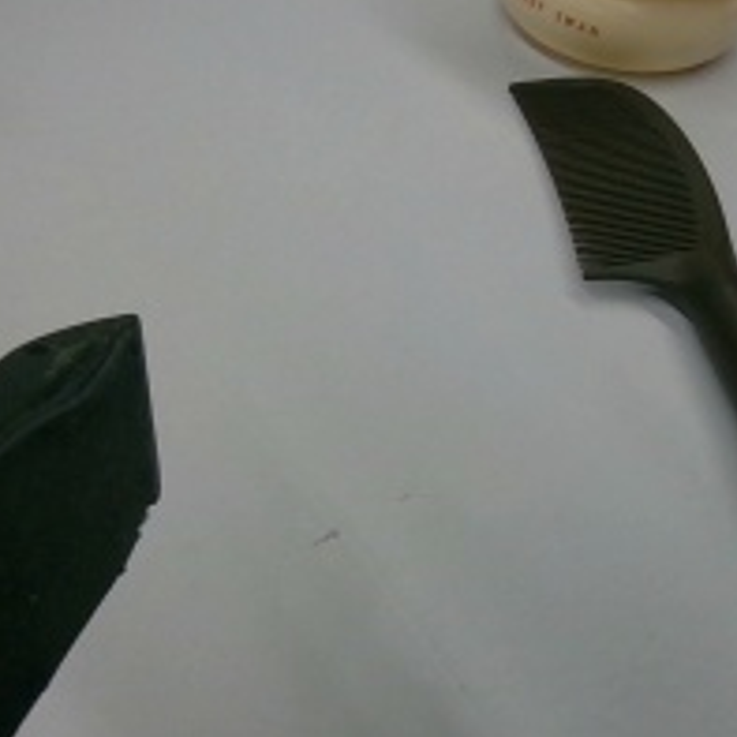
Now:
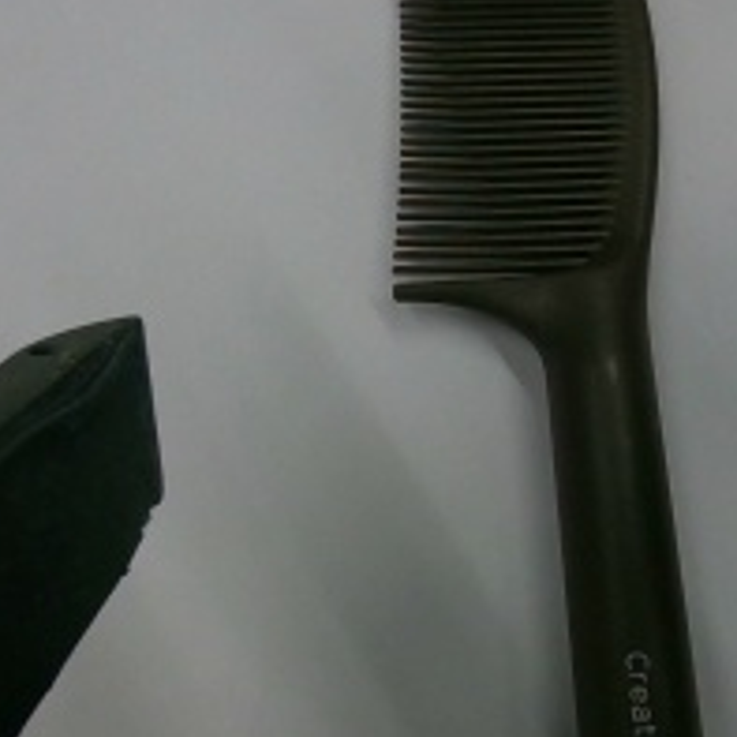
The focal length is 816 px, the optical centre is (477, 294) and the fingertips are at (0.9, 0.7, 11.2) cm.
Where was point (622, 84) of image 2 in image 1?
[685, 167]
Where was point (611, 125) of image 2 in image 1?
[684, 184]
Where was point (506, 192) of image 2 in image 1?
[632, 221]
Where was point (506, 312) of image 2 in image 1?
[652, 278]
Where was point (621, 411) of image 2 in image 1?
out of view
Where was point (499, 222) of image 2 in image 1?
[632, 236]
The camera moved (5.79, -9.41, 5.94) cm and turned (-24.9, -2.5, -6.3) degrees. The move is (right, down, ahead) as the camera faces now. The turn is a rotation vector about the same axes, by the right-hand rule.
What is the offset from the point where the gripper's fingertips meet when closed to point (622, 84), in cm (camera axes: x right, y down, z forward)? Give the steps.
Same point in image 1: (685, 167)
Lens distortion: small
Without the rotation = (685, 167) rotated by (24.9, 2.5, 6.3) degrees = (803, -222)
Parallax in y = -222 - 84 = -306 px
Pixels from centre = -222 - 294 = -516 px
Depth = (focal length * move down - pixels from centre * move ahead) / parallax = (816 * (-9.41) - (-516) * 5.94) / (-306) = (-7678.56 - (-3065.04)) / (-306) = -4613.52 / (-306) = 15.1 cm
Right of the camera = (x - centre x) * depth / focal length = (622 - 477) * 15.1 / 816 = 2.7 cm
Down from the camera = (y - centre y) * depth / focal length = (84 - 294) * 15.1 / 816 = -3.9 cm
Offset = (right, down, depth) - fingertips = (2.7, -3.9, 15.1) - (0.9, 0.7, 11.2) = (1.8, -4.6, 3.9) cm
Between the fingers? no
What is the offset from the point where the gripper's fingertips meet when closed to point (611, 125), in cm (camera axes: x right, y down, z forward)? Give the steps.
Same point in image 1: (684, 184)
Lens distortion: small
Without the rotation = (684, 184) rotated by (24.9, 2.5, 6.3) degrees = (796, -199)
Parallax in y = -199 - 125 = -324 px
Pixels from centre = -199 - 294 = -493 px
Depth = (focal length * move down - pixels from centre * move ahead) / parallax = (816 * (-9.41) - (-493) * 5.94) / (-324) = (-7678.56 - (-2928.42)) / (-324) = -4750.14 / (-324) = 14.7 cm
Right of the camera = (x - centre x) * depth / focal length = (611 - 477) * 14.7 / 816 = 2.4 cm
Down from the camera = (y - centre y) * depth / focal length = (125 - 294) * 14.7 / 816 = -3.0 cm
Offset = (right, down, depth) - fingertips = (2.4, -3.0, 14.7) - (0.9, 0.7, 11.2) = (1.5, -3.7, 3.5) cm
Between the fingers? no
